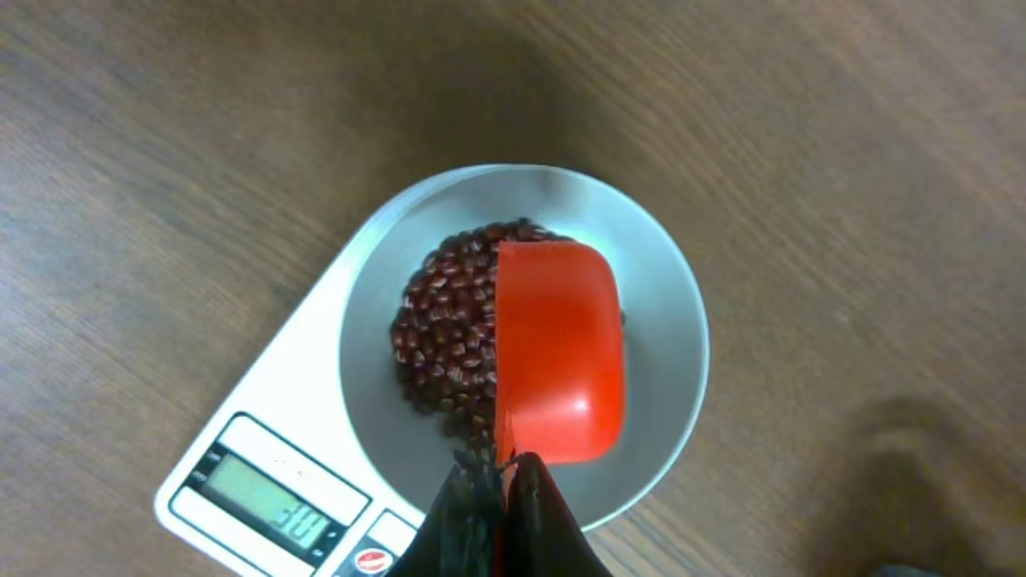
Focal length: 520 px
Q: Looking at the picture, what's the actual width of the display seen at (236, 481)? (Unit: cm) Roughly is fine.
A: 2 centimetres.
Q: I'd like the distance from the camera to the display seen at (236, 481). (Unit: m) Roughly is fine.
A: 0.22 metres.
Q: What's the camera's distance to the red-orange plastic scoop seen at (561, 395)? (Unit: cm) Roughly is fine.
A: 12 centimetres.
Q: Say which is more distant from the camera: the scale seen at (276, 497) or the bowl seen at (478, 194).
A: The scale.
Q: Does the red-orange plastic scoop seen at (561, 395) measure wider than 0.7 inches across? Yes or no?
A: Yes.
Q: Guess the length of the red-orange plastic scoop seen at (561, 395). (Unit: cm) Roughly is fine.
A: 5 centimetres.
